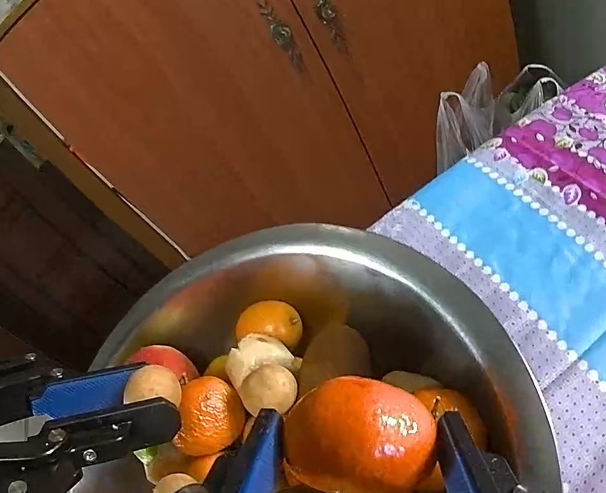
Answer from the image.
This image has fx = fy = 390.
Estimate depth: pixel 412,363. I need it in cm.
17.5
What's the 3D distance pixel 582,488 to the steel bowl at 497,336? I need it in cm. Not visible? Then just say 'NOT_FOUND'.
10.3
